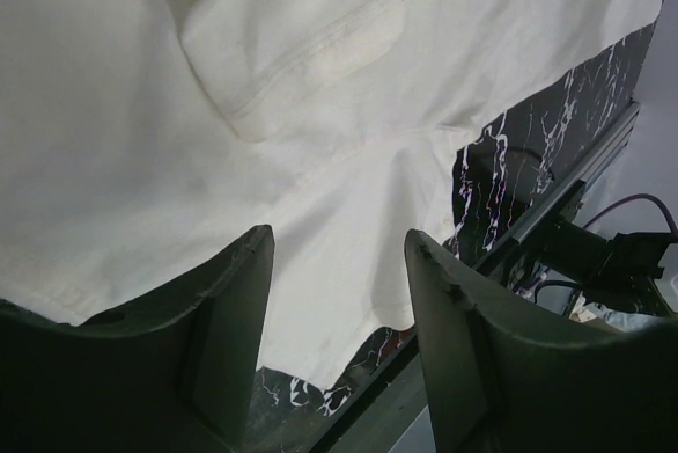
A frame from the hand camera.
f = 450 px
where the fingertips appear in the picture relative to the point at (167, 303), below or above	above
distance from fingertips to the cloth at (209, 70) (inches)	2.7
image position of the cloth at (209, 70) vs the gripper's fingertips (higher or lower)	higher
